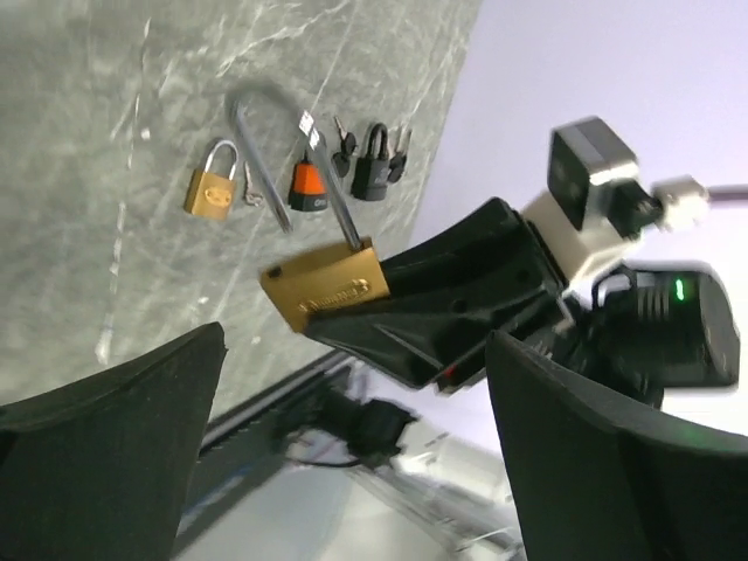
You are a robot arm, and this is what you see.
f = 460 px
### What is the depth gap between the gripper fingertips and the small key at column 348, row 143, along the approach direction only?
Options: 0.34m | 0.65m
0.34m

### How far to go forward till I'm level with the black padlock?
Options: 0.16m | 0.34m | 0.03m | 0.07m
0.34m

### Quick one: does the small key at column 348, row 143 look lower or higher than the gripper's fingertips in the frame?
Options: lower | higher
higher

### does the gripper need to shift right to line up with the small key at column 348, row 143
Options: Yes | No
No

